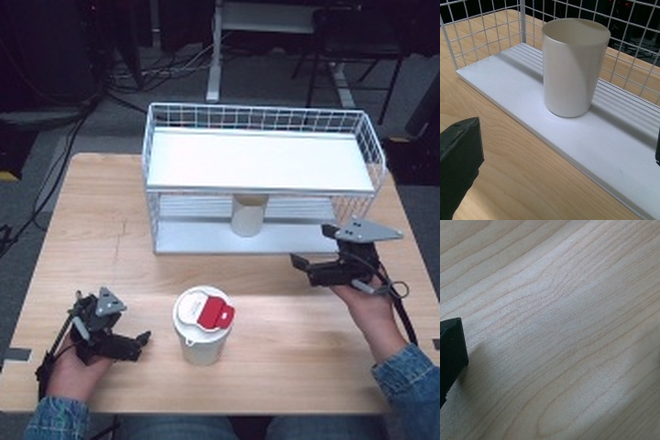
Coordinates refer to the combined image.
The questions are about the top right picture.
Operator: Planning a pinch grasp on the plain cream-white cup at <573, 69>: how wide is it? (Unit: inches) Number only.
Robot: 2.5
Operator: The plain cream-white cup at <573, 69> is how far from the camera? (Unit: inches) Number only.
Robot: 8.1
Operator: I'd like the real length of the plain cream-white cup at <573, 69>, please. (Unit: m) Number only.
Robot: 0.118
